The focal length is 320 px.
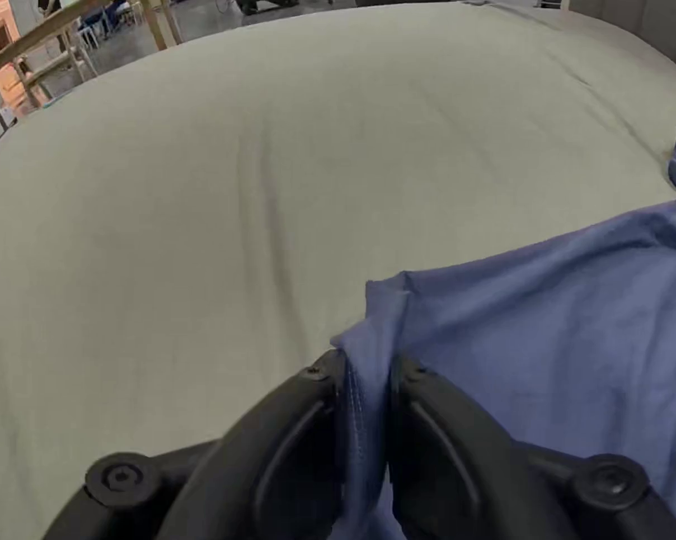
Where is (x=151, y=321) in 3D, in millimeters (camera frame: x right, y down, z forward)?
(-118, 36, 182)

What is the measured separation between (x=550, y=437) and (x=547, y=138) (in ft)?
0.86

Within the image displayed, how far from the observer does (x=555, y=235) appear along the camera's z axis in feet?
0.59

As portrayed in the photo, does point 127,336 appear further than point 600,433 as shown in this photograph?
Yes

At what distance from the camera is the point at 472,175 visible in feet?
0.73

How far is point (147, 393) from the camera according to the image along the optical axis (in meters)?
0.16

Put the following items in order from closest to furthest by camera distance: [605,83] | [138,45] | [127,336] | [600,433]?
[600,433] < [127,336] < [605,83] < [138,45]

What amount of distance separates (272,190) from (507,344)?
192mm

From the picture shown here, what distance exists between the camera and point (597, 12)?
0.54 meters

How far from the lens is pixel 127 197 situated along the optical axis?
25.7 centimetres

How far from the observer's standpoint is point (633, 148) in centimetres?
22.3

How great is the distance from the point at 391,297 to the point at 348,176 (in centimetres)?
11.1

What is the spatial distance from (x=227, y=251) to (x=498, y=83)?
363mm

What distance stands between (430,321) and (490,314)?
0.03m

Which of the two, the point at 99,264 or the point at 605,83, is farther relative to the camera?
the point at 605,83

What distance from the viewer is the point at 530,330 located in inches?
5.95

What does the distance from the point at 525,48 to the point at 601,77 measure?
5.69 inches

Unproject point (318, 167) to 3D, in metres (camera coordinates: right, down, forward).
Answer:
(-0.016, -0.081, 0.244)

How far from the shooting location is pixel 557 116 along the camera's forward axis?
26.2 cm

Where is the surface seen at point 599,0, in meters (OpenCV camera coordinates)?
(0.839, -0.832, 0.511)

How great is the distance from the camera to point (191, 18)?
325.1 centimetres

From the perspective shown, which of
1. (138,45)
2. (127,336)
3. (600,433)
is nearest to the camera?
(600,433)
